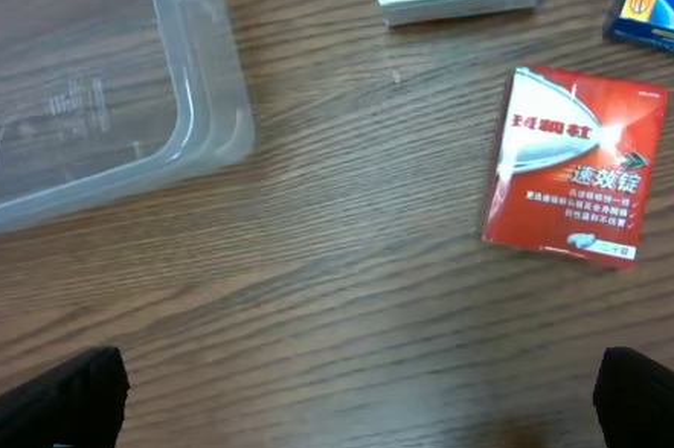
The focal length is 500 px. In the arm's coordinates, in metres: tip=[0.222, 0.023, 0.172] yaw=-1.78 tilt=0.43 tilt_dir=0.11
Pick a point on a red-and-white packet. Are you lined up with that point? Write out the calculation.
Red-and-white packet: pixel (583, 119)
Spot straight below the gripper: (402, 249)
Gap right in the image ≈ 0.087 m
Gap up in the image ≈ 0.068 m
Image right, in the arm's axes = (cos(yaw), sin(yaw)) = (cos(-1.78), sin(-1.78)) = (-0.208, -0.978)
Image up, in the arm's axes = (-sin(yaw), cos(yaw)) = (0.978, -0.208)
Move = gap right × image right + gap up × image up = 0.087 × (-0.208, -0.978) + 0.068 × (0.978, -0.208) = (0.048, -0.099) m
New position = tip + move = (0.222, 0.023) + (0.048, -0.099) = (0.270, -0.076) m
Distance to move = √(0.048² + (-0.099)²) = 0.110 m
Lined up (within 0.02 m)? 0.110 ≥ 0.02, so no
